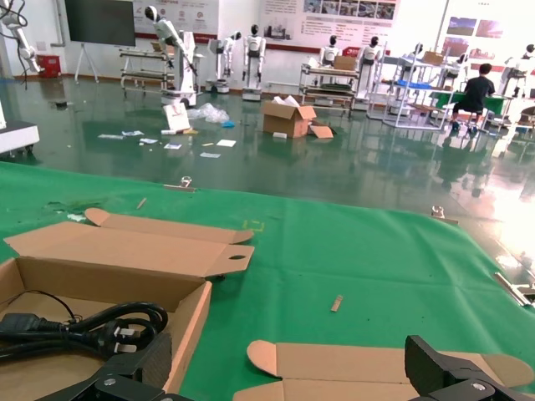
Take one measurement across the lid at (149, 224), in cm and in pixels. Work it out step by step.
Real size ≈ 29.2 cm
Edge pixels: (85, 215), (249, 239)
Size in the image = √((249 - 85)² + (239 - 215)²) = 166 px
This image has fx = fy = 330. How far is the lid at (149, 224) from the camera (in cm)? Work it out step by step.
Depth = focal length · real size / size in the image = 330 · 29.2 / 166 = 58.0 cm
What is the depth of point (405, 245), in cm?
60.3
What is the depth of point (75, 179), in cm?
74.1
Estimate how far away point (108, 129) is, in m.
3.821
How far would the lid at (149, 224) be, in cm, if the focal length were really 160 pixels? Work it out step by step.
Depth = focal length · real size / size in the image = 160 · 29.2 / 166 = 28.1 cm
